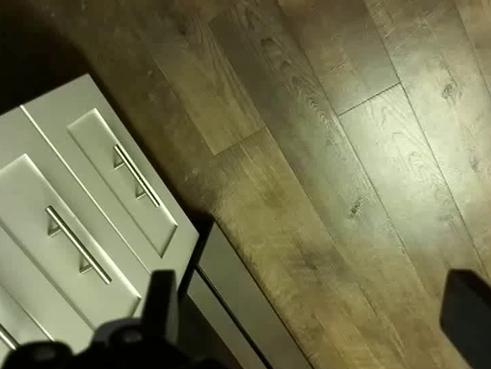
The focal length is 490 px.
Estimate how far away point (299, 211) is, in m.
1.314
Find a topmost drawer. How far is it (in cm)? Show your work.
Position in the image: (71, 113)
Edge pixels: (55, 90), (182, 272)
Size in the image = √((182 − 55)² + (272 − 90)²) = 222 px
Physical size ≈ 45.2 cm
Depth = focal length × physical size / size in the image = 490 × 45.2 / 222 = 99.8 cm
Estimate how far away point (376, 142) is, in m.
1.199
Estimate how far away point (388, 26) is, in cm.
107.0
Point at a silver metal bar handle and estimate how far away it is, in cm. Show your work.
Position in the image: (119, 151)
Edge pixels: (115, 145), (159, 205)
Size in the image = √((159 − 115)² + (205 − 145)²) = 74 px
Physical size ≈ 16.4 cm
Depth = focal length × physical size / size in the image = 490 × 16.4 / 74 = 108.6 cm
